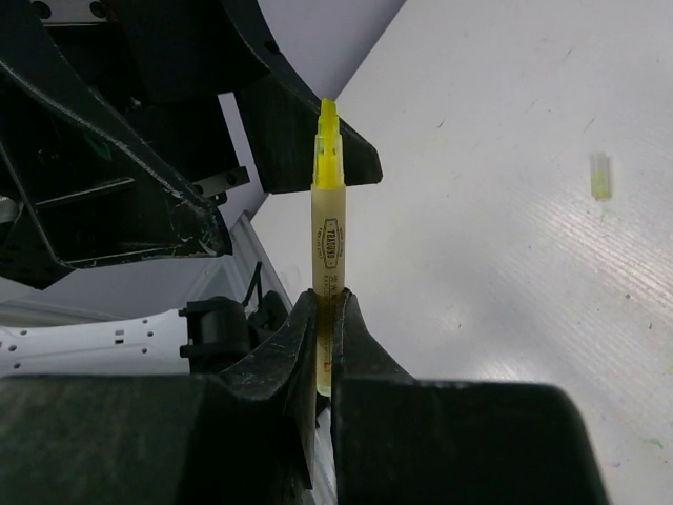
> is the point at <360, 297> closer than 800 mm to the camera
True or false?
true
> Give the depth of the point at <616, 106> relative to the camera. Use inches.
14.3 in
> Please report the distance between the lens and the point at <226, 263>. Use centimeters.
74.2 cm
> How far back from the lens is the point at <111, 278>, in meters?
0.704 m
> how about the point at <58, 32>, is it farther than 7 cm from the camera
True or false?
true
